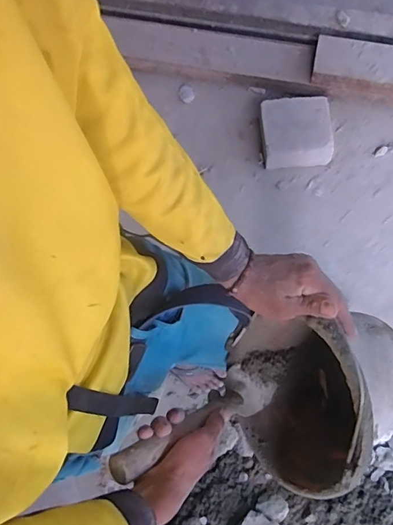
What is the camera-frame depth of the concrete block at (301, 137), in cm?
132.2
